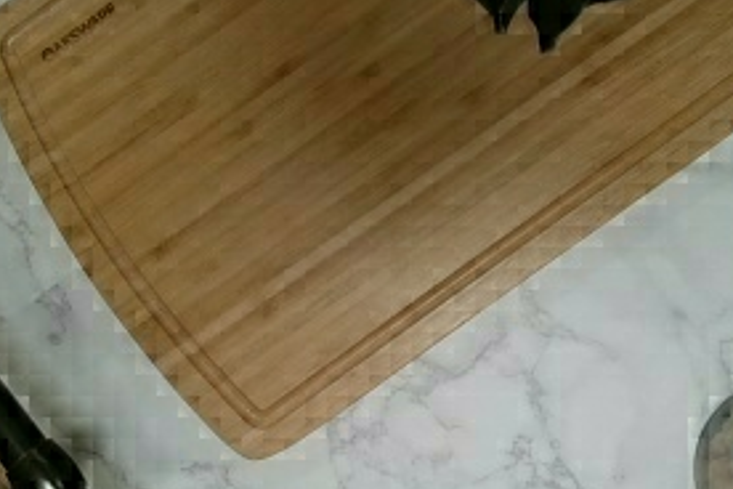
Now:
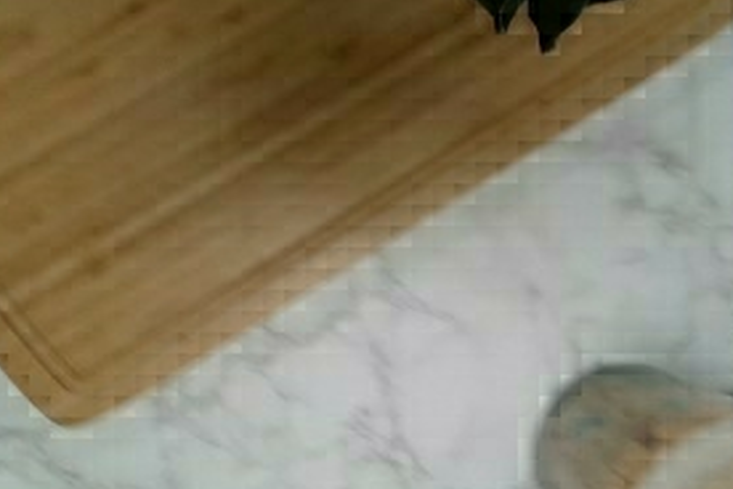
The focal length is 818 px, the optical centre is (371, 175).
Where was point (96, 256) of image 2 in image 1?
[265, 300]
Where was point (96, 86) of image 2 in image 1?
[255, 144]
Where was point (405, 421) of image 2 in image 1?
[560, 443]
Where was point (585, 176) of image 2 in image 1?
[720, 199]
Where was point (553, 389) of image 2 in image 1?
[703, 410]
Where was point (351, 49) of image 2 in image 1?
[486, 94]
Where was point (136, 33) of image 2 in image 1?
[288, 94]
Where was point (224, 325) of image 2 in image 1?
[384, 359]
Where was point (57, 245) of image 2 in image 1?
[229, 292]
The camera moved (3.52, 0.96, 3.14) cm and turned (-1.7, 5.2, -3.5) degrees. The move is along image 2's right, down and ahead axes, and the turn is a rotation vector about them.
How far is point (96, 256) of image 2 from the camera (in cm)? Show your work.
Match in image 1: (265, 300)
Lens distortion: small
Corrected for the turn = (265, 300) rotated by (1.7, -5.2, 3.5) degrees = (182, 268)
Parallax in x = 182 − 96 = 86 px
Pixels from centre = 182 − 371 = -189 px
Depth = (focal length × move right − pixels from centre × move ahead) ÷ parallax = (818 × 3.52 − (-189) × 3.14) ÷ 86 = (2879.36 − (-593.46)) ÷ 86 = 3472.82 ÷ 86 = 40.4 cm
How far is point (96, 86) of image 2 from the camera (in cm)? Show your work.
Match in image 1: (255, 144)
Lens distortion: small
Corrected for the turn = (255, 144) rotated by (1.7, -5.2, 3.5) degrees = (181, 109)
Parallax in x = 181 − 96 = 85 px
Pixels from centre = 181 − 371 = -190 px
Depth = (focal length × move right − pixels from centre × move ahead) ÷ parallax = (818 × 3.52 − (-190) × 3.14) ÷ 85 = (2879.36 − (-596.6)) ÷ 85 = 3475.96 ÷ 85 = 40.9 cm
